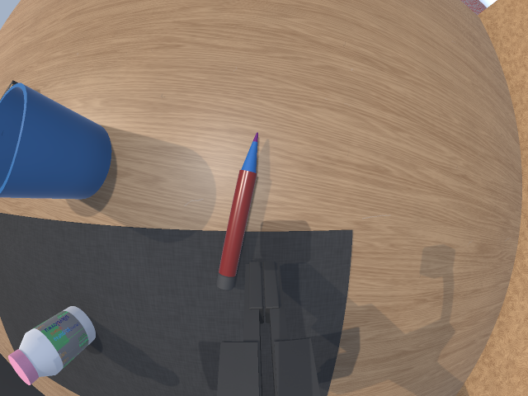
(1) In which lateral direction, left or right, does the marker sit relative to the gripper?
Solution: left
(2) How much left-right adjustment before the fingers are lined up with the spot at (307, 153)?
Solution: 3.8 cm to the right
(3) Compute the depth of the marker in camera coordinates.
Solution: about 15.1 cm
(4) Depth of the mug from the viewer?
Solution: about 8.5 cm
